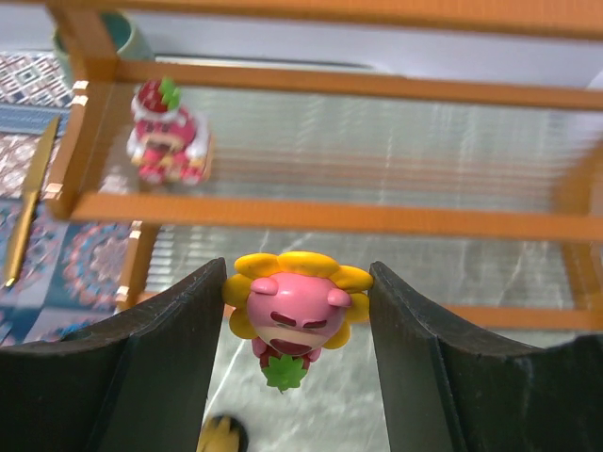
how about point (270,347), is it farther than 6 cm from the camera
yes

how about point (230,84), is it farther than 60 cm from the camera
no

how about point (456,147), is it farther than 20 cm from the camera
yes

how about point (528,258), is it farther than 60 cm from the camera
no

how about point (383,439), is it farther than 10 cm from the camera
yes

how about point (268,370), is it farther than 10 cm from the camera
yes

